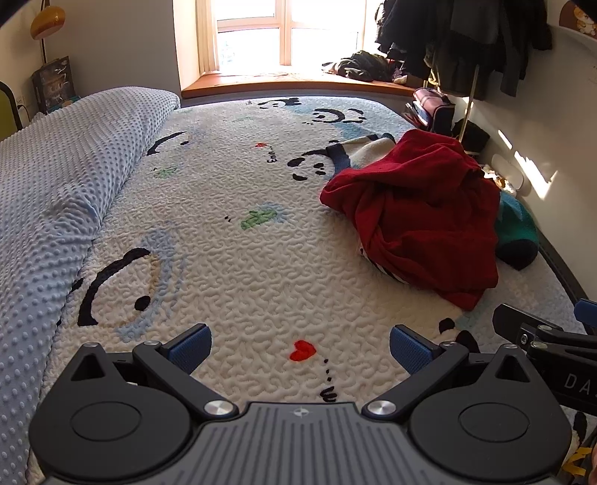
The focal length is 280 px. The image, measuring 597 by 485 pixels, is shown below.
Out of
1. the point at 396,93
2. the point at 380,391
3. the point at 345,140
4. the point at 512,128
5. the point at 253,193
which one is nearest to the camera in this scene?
the point at 380,391

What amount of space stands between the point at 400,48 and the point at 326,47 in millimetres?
1213

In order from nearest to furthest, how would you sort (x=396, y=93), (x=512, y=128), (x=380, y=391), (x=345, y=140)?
1. (x=380, y=391)
2. (x=345, y=140)
3. (x=512, y=128)
4. (x=396, y=93)

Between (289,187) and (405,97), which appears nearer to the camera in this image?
(289,187)

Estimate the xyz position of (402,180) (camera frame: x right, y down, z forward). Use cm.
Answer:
(16.0, -12.6, 40.9)

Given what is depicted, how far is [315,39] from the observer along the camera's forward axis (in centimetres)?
187.0

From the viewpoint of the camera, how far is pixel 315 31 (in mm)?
1812

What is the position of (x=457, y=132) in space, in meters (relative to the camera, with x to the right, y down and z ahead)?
(0.883, -0.724, 1.275)

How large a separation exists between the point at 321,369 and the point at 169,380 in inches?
10.17

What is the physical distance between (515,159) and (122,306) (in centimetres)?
163.9

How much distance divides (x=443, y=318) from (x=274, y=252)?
0.878 ft

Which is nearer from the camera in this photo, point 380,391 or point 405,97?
point 380,391

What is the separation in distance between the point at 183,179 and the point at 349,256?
42.5 cm

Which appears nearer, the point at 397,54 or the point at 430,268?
the point at 430,268

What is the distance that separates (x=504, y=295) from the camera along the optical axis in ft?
1.195

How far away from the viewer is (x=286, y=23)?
5.660 ft

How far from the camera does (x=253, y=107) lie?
96.9 centimetres

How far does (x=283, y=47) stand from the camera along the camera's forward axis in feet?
6.211

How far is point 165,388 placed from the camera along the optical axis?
0.069 metres

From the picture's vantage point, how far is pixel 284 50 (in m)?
1.913

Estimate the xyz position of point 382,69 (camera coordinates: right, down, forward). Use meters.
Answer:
(0.593, -1.411, 1.637)

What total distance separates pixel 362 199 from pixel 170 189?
1.359ft

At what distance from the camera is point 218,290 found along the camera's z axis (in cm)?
37.7
